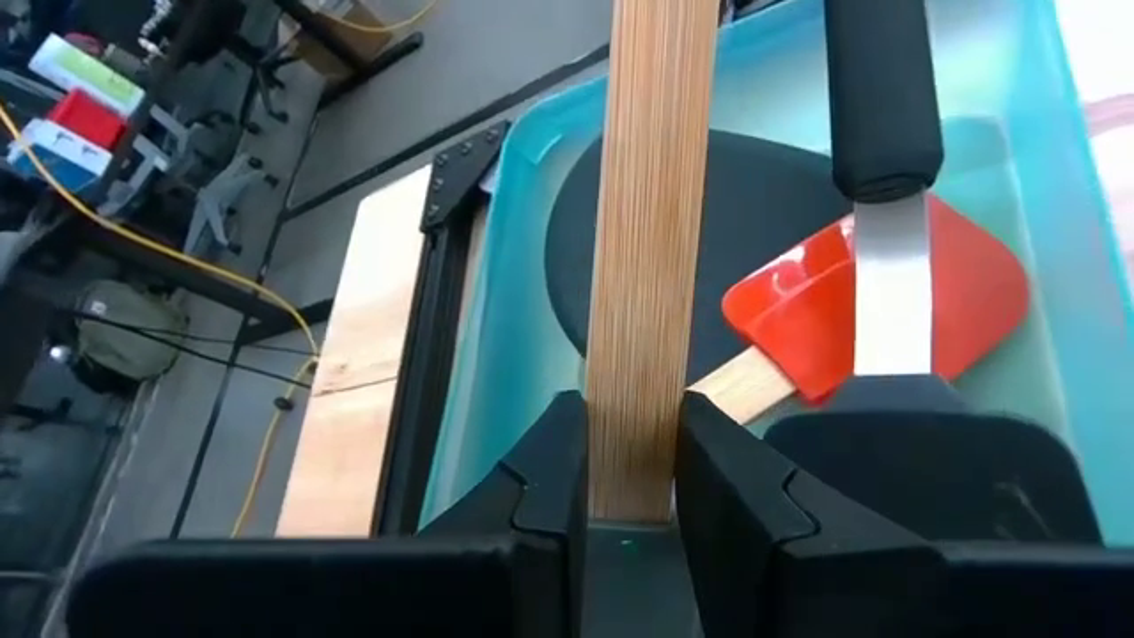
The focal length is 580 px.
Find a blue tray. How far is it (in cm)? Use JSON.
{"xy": [1017, 179], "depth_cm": 18.9}
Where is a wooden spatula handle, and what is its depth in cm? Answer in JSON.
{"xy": [663, 38], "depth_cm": 9.0}
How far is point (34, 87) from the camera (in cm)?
161.3
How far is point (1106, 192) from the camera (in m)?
0.173
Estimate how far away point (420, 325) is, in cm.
31.7
